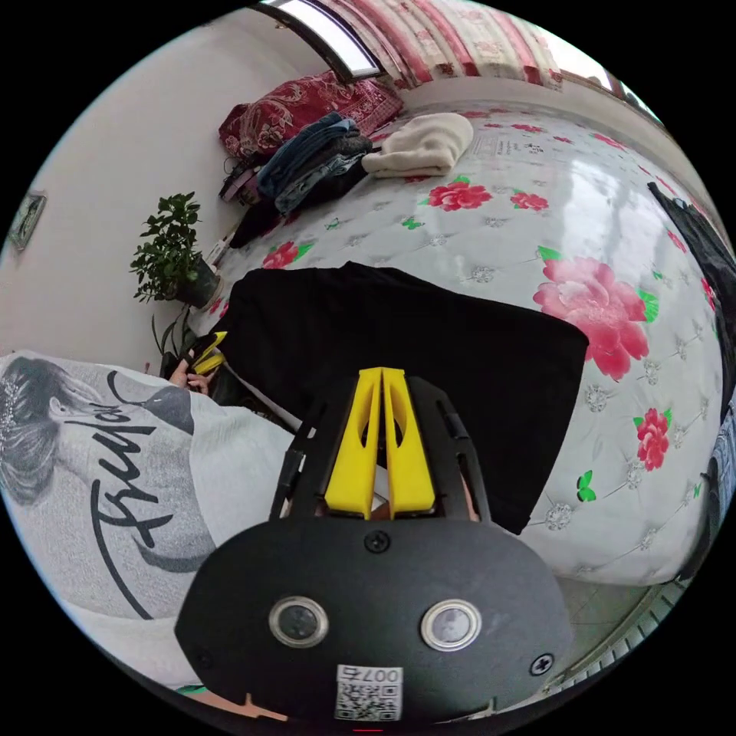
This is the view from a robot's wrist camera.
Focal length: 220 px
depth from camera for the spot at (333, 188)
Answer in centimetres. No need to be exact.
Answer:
52 centimetres
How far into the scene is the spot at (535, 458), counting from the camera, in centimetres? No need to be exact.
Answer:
19 centimetres
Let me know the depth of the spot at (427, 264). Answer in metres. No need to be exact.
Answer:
0.34 metres
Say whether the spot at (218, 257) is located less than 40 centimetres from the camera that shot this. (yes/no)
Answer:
no
